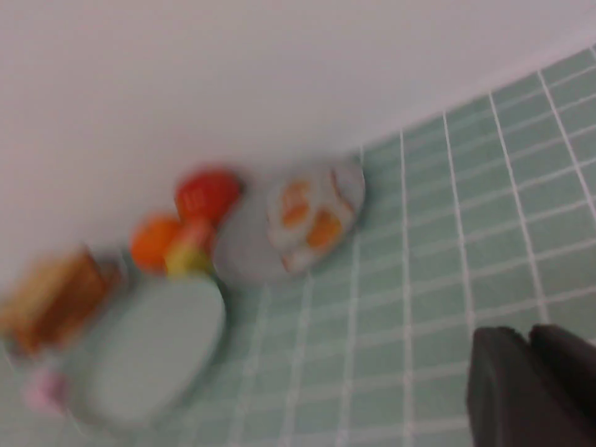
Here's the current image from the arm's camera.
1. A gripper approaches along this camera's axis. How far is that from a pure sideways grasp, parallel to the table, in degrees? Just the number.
35
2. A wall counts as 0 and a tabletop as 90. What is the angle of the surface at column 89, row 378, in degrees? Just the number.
64
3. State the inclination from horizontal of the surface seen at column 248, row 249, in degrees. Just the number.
3
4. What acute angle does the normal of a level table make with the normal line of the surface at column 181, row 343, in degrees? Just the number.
2
